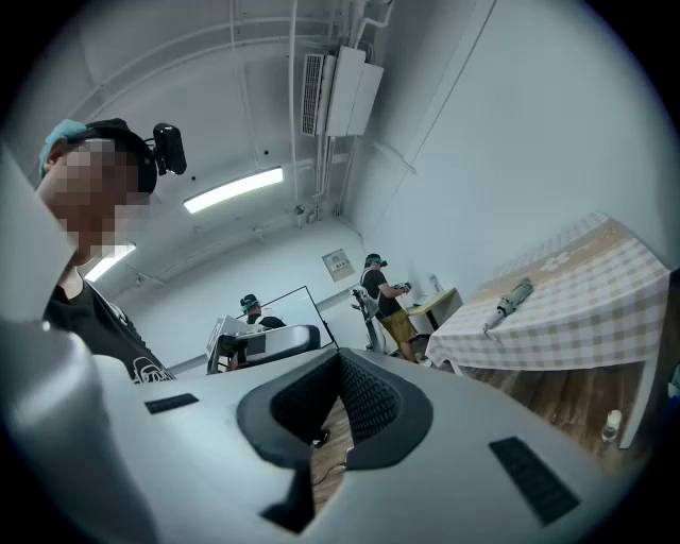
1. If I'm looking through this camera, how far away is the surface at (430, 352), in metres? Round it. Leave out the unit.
0.79
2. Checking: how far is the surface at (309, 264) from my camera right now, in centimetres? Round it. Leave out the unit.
297
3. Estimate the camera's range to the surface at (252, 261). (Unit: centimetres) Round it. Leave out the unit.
280
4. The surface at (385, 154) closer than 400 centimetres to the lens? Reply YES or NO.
YES
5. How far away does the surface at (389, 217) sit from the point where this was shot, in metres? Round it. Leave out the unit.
2.28
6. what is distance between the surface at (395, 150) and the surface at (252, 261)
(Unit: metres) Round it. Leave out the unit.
2.91
